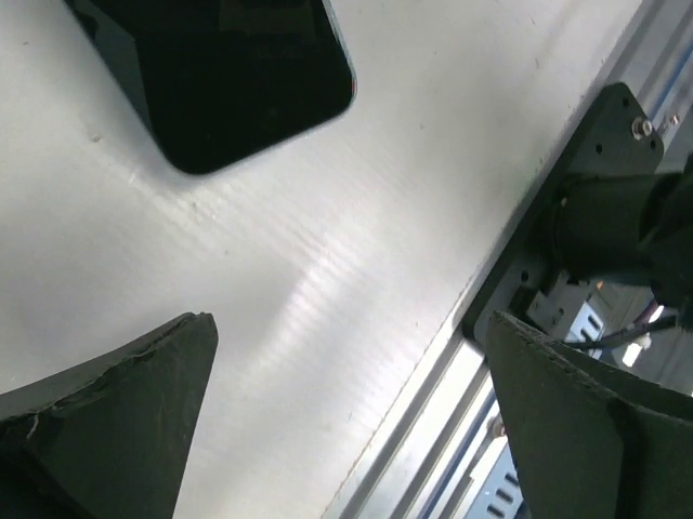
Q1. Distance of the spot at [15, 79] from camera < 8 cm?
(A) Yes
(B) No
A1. B

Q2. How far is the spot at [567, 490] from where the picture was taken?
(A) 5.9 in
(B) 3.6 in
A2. B

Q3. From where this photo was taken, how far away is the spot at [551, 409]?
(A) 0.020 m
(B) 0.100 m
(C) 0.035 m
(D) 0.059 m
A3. B

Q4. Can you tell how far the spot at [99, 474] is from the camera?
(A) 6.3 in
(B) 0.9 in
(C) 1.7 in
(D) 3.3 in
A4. D

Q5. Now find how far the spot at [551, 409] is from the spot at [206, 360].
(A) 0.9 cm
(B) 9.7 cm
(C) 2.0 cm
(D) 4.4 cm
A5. B

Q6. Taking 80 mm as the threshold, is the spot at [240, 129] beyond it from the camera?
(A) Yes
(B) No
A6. A

